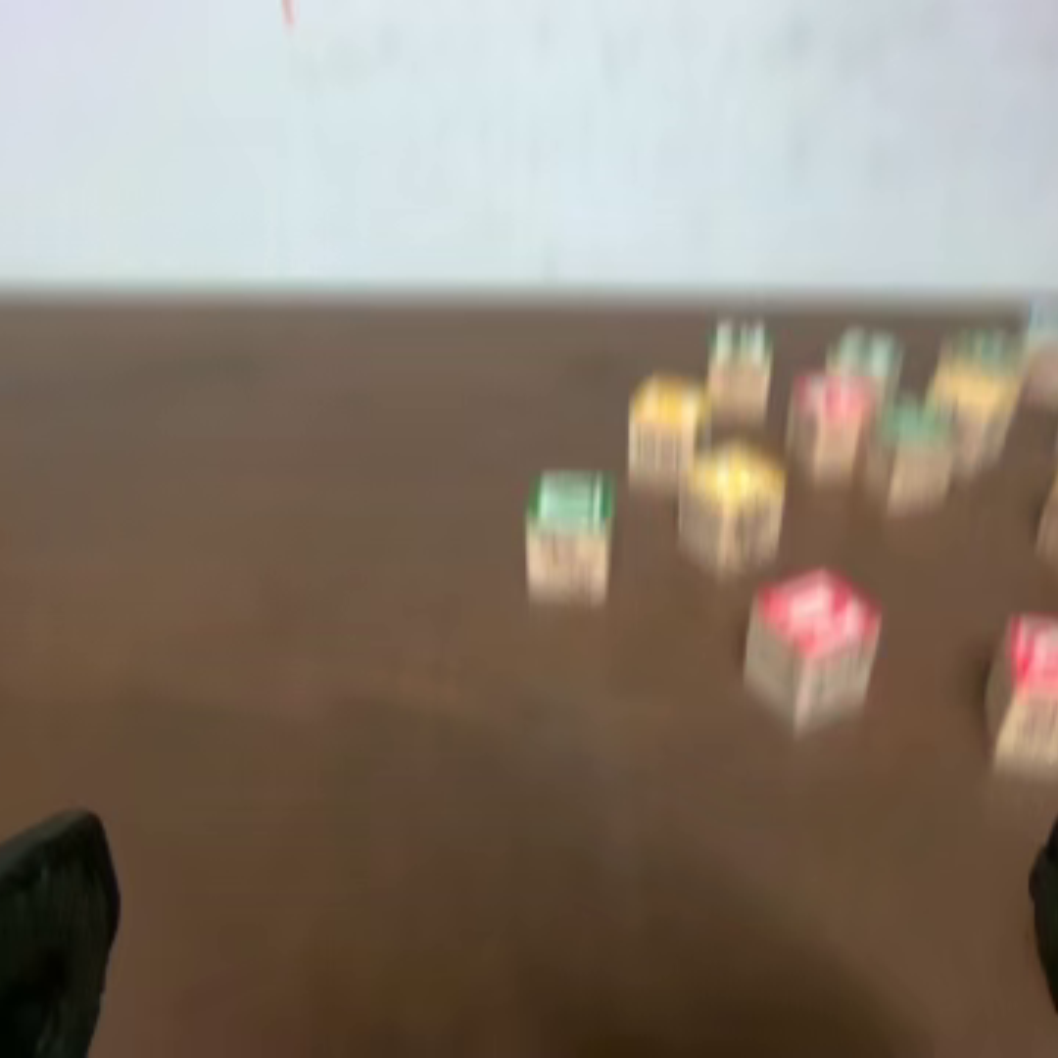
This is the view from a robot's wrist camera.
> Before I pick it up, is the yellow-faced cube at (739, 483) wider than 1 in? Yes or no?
Yes.
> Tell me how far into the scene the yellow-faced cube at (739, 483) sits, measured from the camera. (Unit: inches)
Roughly 14.4 in from the viewpoint.
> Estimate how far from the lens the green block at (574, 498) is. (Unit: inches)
It's roughly 14.1 in from the lens.
